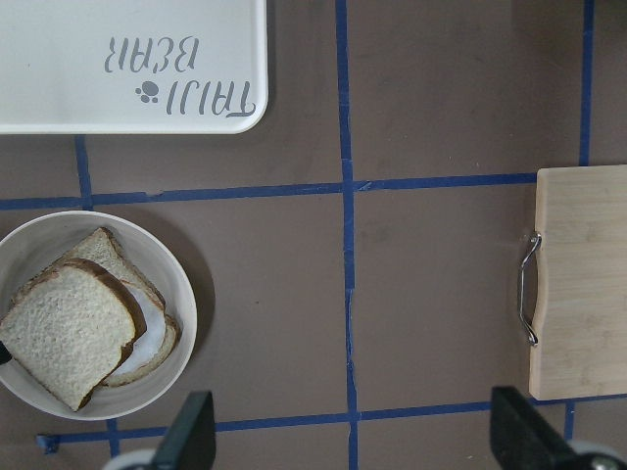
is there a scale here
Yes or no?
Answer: no
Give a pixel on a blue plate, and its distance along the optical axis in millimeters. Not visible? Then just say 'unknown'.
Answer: unknown
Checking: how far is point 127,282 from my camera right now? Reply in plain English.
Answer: The range from the camera to point 127,282 is 426 mm.
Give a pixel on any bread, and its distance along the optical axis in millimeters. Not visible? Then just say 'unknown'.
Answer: 68,334, 423 mm
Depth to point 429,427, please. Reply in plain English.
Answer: The estimated depth of point 429,427 from the camera is 482 mm.
